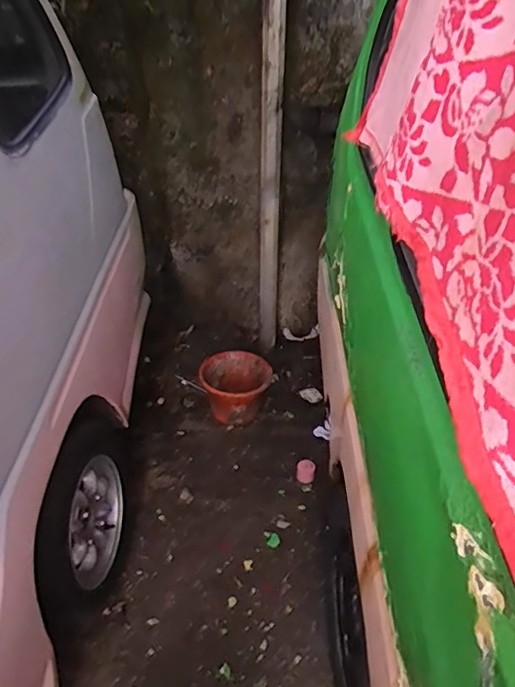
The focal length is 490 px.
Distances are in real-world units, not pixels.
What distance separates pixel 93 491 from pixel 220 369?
77.3cm

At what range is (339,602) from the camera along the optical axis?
49.53 inches

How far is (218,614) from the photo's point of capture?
4.447ft

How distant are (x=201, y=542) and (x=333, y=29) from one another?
1645 mm

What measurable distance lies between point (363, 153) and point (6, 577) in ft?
3.128

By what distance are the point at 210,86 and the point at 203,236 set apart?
0.542 m

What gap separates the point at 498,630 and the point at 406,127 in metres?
0.572

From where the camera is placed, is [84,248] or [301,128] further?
[301,128]

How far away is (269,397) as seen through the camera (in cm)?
198.2

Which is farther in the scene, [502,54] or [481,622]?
[502,54]

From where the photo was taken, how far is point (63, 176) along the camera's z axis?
1.120 metres

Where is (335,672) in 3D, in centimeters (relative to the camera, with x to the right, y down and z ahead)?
(19.3, 81.7, 122.4)

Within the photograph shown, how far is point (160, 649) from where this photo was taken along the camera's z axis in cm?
129.6

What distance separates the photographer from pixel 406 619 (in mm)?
594

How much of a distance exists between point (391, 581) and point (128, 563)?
1.030 m

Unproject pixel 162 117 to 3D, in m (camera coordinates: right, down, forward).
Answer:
(-0.318, -0.754, 1.646)

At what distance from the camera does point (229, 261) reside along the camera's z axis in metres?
2.033

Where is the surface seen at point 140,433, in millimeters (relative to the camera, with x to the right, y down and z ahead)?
(-446, 342, 1882)

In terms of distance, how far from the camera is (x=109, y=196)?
4.495 feet

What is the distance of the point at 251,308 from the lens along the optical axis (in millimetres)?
2192

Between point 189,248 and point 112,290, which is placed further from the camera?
point 189,248

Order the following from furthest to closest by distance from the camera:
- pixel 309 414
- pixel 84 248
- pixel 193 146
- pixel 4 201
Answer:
pixel 309 414
pixel 193 146
pixel 84 248
pixel 4 201

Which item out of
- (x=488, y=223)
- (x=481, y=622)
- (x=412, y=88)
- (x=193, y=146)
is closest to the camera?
(x=481, y=622)
